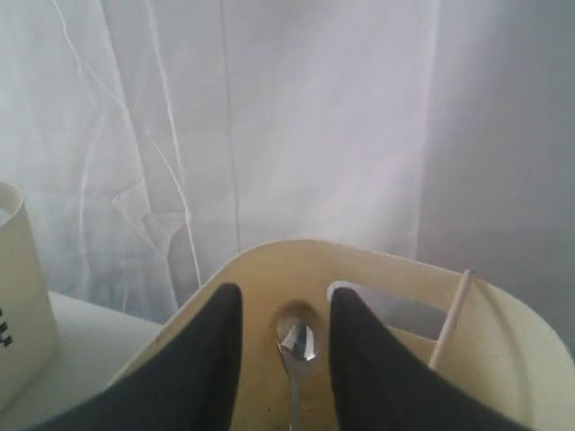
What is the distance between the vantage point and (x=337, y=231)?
39.6 cm

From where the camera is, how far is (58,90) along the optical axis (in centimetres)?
42.3

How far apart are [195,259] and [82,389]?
0.167m

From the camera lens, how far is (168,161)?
426 millimetres

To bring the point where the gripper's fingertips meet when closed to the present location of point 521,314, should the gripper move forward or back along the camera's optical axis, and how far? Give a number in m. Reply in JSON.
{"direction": "forward", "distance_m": 0.101}

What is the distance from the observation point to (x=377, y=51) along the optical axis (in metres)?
0.303

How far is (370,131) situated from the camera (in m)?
0.334

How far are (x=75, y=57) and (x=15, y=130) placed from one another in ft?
0.446

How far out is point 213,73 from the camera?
358mm

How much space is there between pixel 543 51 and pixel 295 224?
0.767ft

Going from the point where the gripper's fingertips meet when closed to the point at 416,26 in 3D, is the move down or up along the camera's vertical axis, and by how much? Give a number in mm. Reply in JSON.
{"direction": "up", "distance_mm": 141}

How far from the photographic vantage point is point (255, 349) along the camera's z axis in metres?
0.287

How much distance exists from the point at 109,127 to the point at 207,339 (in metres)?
0.387

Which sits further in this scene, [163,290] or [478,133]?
[163,290]

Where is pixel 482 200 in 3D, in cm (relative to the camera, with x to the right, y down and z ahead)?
(14.5, 0.2, 32.9)

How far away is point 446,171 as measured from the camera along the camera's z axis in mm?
326

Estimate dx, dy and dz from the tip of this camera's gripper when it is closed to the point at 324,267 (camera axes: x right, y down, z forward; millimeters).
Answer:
(25, 12, 160)

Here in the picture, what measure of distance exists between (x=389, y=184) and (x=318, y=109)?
0.266ft

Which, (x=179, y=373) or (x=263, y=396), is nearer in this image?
(x=179, y=373)

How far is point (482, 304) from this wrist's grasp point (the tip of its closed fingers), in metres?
0.160

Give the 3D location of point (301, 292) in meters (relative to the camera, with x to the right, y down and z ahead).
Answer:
(0.010, 0.062, 0.291)

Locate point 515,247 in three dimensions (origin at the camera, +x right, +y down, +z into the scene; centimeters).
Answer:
(17.4, 3.7, 34.0)

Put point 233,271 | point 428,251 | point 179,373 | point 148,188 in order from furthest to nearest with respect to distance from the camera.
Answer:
point 148,188, point 428,251, point 233,271, point 179,373

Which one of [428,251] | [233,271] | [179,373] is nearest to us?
[179,373]

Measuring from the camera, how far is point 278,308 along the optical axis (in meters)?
0.290

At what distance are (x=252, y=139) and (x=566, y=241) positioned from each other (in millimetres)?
252

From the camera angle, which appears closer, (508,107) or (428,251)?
(508,107)
